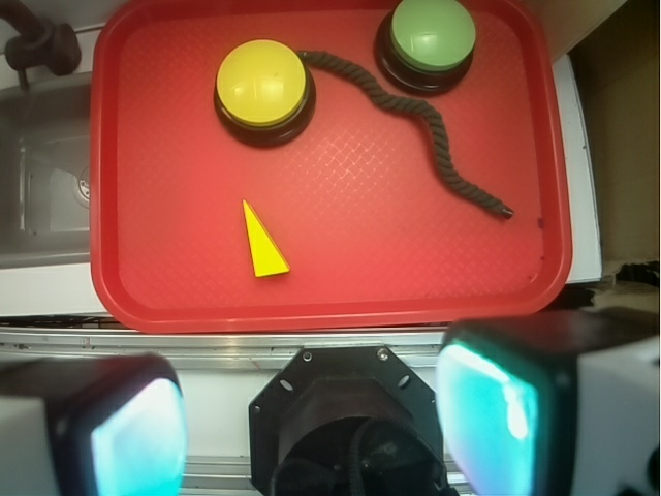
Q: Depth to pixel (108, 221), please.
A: 29.1 cm
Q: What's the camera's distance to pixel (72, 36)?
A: 29.5 cm
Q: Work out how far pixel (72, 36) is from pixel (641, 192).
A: 53.3 cm
